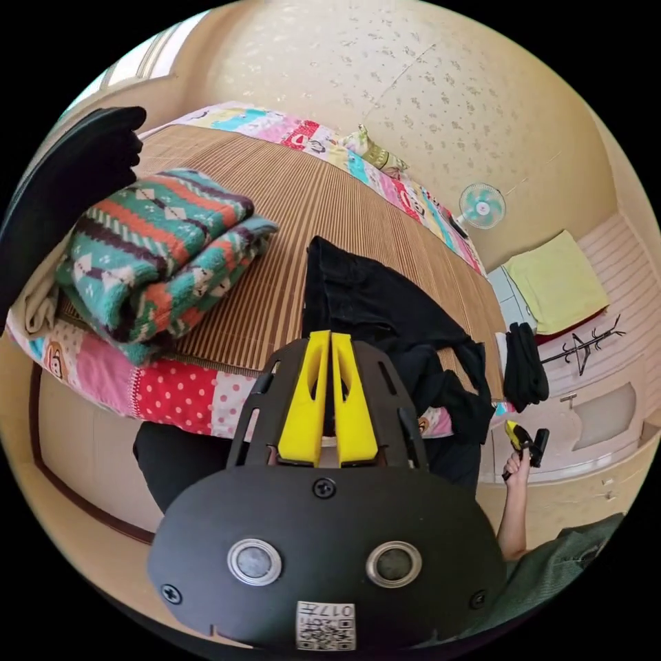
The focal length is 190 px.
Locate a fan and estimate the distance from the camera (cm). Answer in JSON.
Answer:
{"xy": [482, 205], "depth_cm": 121.4}

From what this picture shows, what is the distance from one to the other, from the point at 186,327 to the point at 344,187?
844mm

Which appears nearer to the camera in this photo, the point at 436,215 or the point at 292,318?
the point at 292,318

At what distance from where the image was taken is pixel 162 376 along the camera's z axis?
0.23 metres

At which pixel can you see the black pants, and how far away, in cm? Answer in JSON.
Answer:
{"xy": [375, 303], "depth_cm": 49.5}

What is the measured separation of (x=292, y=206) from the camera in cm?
49.5

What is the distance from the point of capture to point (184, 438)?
24.0 centimetres

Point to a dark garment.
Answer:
(62, 186)

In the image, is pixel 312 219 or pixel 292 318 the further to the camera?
pixel 312 219

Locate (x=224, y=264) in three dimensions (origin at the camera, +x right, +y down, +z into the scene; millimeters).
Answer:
(-156, -104, 242)

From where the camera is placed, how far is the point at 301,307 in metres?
0.39

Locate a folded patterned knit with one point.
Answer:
(158, 241)

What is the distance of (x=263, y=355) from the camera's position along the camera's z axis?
316 mm

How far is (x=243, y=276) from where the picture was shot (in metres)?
0.35

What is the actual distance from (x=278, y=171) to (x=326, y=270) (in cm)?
50.1

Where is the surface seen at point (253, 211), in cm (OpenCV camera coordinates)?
(-16.3, -25.6, 32.8)

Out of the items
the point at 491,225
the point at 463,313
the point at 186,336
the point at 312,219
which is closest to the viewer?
the point at 186,336

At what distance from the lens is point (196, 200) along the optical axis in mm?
253

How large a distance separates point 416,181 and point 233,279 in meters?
2.11

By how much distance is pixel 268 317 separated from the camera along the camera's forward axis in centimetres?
34.7

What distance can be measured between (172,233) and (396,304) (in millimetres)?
548

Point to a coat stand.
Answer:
[582, 348]
